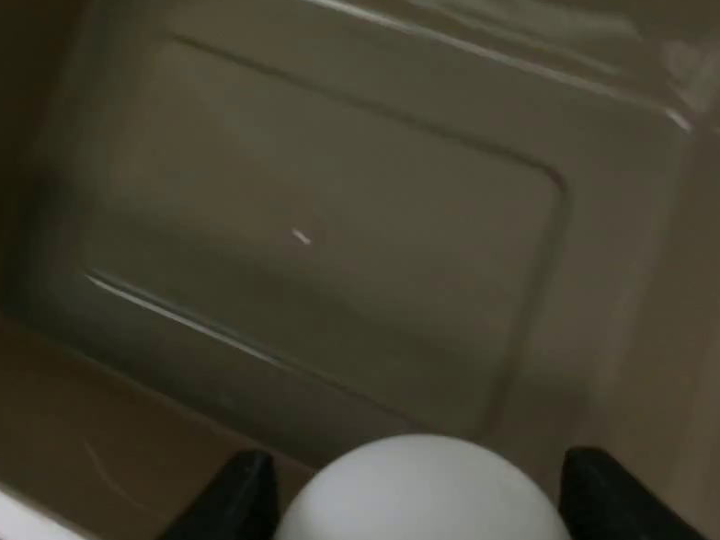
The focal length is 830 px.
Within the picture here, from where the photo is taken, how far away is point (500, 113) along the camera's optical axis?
0.30m

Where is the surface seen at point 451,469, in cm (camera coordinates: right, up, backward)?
(1.1, -2.5, -10.2)

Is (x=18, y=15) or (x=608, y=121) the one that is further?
(x=18, y=15)

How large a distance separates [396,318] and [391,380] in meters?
0.02

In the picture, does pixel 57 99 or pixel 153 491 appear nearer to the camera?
pixel 153 491

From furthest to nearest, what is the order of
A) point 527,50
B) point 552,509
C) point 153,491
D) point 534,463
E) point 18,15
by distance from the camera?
point 18,15, point 527,50, point 534,463, point 153,491, point 552,509

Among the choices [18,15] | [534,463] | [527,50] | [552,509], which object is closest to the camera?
[552,509]

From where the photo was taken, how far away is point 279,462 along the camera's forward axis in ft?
0.98

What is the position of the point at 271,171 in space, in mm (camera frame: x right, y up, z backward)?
(-34, 38, -327)

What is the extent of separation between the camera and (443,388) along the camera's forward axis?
293 mm

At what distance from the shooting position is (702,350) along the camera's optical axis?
21.2 centimetres

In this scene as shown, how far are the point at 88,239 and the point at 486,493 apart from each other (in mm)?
275

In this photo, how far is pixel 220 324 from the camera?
1.051ft

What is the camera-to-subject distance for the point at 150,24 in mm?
355

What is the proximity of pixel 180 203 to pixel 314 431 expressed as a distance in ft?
0.35

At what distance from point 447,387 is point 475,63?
12.0cm

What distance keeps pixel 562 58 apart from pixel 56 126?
208mm

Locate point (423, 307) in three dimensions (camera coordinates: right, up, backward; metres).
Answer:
(0.023, -0.014, -0.300)

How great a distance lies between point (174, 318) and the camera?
325 mm

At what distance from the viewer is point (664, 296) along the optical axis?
0.870ft

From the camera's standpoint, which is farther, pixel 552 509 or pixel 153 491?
pixel 153 491

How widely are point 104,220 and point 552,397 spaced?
0.19 metres

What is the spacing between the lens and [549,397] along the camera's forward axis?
28.2 cm
